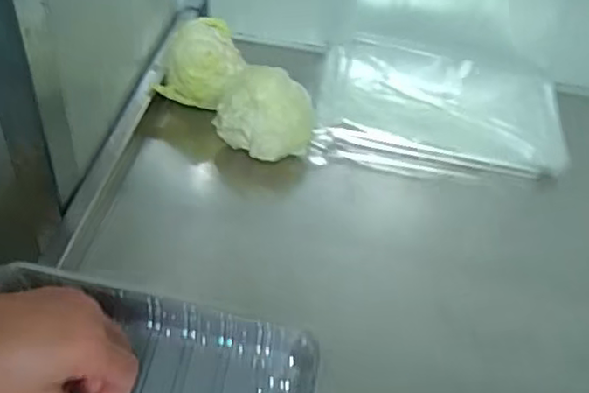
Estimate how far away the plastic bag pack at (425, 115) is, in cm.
78.9
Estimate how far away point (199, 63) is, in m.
0.714
